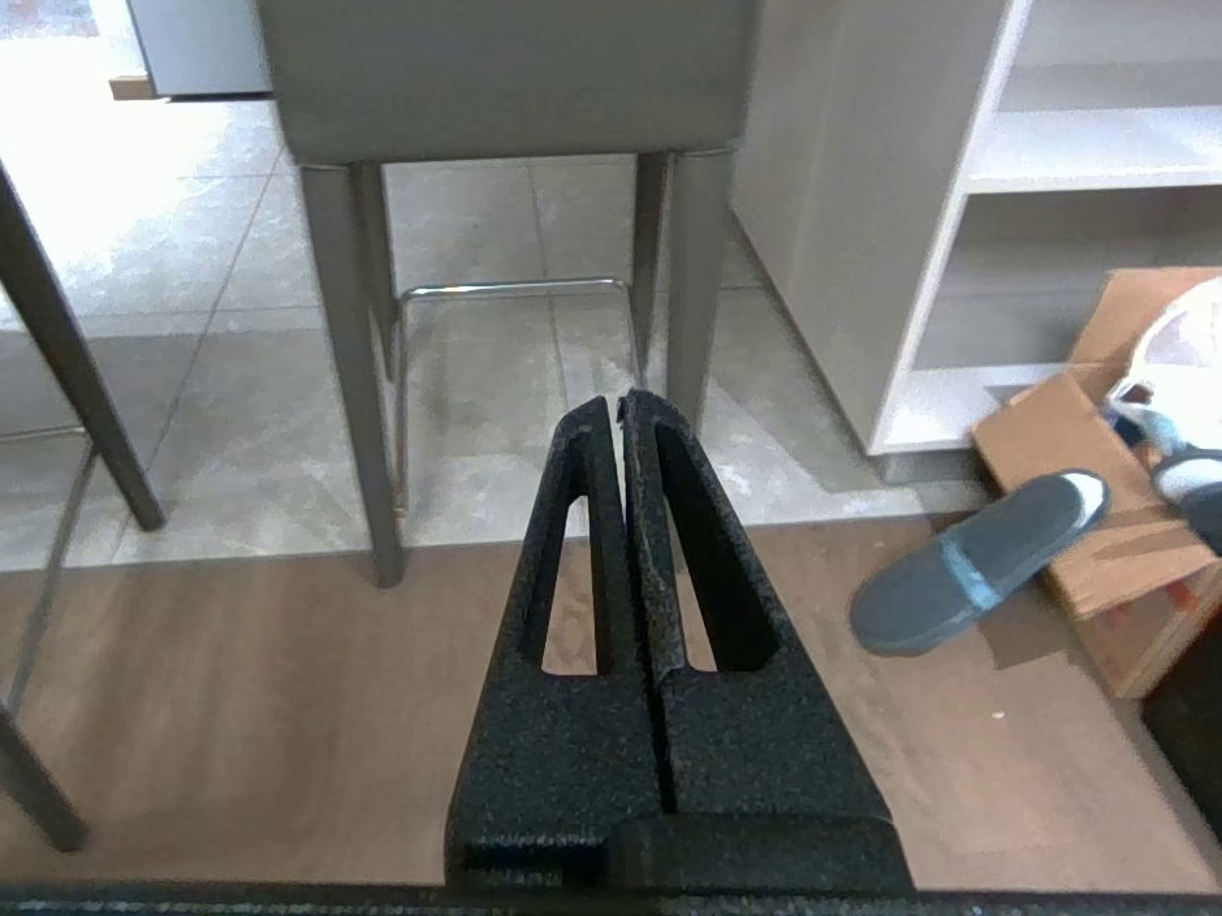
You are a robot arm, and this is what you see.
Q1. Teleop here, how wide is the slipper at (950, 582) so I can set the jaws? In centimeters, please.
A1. 9 centimeters.

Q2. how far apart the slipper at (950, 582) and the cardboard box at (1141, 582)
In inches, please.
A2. 7 inches.

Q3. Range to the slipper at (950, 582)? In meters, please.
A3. 0.88 meters.

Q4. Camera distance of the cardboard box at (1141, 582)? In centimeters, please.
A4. 78 centimeters.

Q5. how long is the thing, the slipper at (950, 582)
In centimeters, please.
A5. 29 centimeters.

